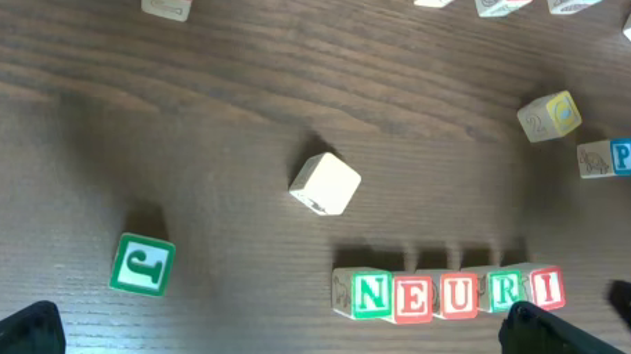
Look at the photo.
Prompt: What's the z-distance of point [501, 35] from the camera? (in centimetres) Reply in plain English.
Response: Point [501, 35] sits 40 cm from the camera.

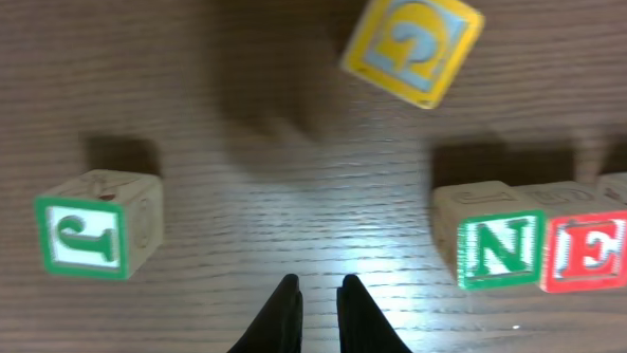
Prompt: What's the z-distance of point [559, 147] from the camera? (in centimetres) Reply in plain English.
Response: Point [559, 147] sits 14 cm from the camera.

